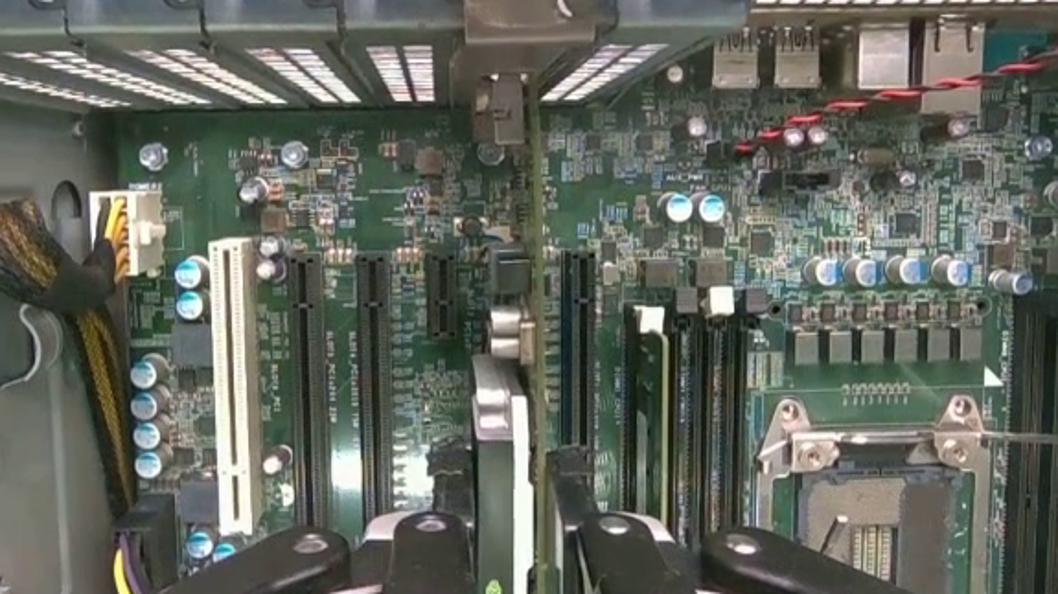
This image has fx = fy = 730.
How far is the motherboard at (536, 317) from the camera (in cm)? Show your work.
Physical size ≈ 27.5 cm
Opposite edges: (129, 290), (1012, 349)
Size in pixels = √((1012 - 129)² + (349 - 290)²) = 885 px
Depth = focal length · physical size / size in pixels = 730 · 27.5 / 885 = 22.7 cm
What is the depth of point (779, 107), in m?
0.218
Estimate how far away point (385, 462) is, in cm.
22.2
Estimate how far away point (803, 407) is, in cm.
22.6
